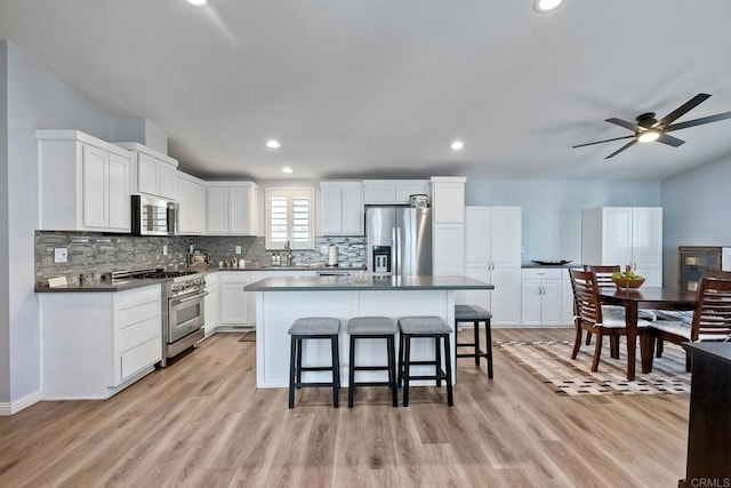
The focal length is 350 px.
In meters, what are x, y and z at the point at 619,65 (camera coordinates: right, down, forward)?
(2.20, -1.54, 3.06)

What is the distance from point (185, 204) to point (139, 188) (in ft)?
4.03

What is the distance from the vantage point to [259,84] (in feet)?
10.6

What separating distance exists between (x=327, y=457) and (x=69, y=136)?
311cm

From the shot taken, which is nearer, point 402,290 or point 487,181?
point 402,290

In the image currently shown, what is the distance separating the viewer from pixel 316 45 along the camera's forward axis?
2748 mm

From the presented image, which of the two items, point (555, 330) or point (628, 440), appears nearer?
point (628, 440)

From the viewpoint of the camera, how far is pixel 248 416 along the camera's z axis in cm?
262

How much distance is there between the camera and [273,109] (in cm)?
368

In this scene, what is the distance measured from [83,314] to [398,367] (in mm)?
2626

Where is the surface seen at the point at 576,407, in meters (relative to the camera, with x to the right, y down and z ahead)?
(1.64, 1.27, 2.75)

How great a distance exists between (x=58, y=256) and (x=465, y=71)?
3.88 metres

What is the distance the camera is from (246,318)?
201 inches

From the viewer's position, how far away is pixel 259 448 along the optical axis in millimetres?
2205

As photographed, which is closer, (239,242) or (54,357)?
(54,357)

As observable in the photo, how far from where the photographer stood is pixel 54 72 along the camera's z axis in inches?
117

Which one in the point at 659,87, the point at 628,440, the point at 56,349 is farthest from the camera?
the point at 659,87

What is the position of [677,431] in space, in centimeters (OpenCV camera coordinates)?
(212, 127, 240)

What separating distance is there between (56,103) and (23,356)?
209 cm

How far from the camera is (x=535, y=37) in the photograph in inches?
107

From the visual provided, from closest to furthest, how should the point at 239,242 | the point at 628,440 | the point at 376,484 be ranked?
the point at 376,484 → the point at 628,440 → the point at 239,242

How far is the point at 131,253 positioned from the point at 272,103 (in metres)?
2.39

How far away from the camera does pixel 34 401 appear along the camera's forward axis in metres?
2.79
